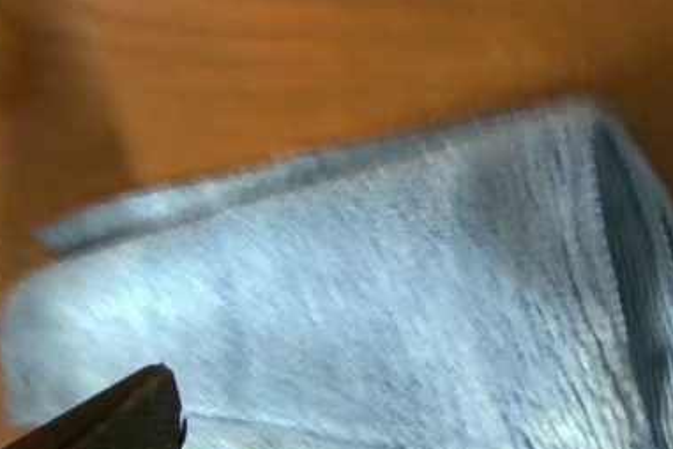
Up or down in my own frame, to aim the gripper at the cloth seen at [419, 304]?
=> Down.
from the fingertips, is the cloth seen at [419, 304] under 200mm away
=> Yes.
